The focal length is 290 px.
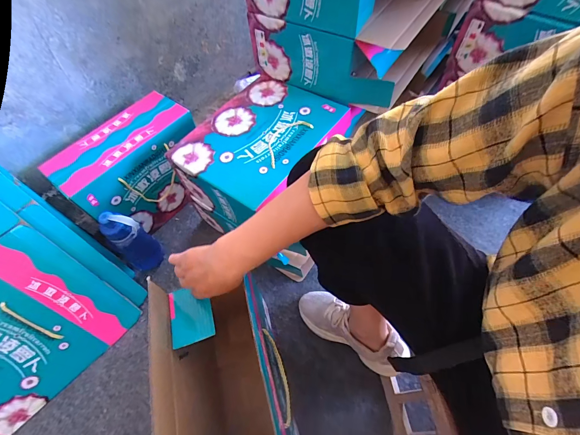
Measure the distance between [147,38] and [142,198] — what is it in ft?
1.47

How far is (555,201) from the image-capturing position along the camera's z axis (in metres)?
0.21

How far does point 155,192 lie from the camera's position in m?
0.80

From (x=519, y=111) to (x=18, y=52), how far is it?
87.7cm

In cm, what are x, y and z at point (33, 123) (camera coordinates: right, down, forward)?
(-59.9, -21.9, 68.8)

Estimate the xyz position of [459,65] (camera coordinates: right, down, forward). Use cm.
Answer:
(41.7, -37.4, 72.3)

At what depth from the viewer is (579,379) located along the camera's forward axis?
0.19 meters

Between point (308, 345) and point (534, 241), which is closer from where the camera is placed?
point (534, 241)

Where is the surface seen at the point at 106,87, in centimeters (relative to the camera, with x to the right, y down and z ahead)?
(-49.5, -35.2, 79.7)

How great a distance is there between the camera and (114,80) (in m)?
0.81

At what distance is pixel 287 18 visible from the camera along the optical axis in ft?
2.02

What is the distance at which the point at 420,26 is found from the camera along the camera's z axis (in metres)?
0.55

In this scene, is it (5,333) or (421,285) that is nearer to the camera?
(421,285)

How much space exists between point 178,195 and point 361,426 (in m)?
0.74

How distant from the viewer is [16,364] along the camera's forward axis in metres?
0.60

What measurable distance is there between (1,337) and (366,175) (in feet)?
2.47

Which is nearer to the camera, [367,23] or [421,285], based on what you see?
[421,285]

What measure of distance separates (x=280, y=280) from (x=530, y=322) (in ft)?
1.89

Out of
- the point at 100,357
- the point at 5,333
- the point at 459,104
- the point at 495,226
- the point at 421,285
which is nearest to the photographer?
the point at 459,104

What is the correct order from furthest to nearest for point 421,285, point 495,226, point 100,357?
point 100,357
point 495,226
point 421,285

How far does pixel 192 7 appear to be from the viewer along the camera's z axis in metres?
0.89

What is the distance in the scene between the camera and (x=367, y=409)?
0.61 metres

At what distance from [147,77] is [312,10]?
55.5 centimetres
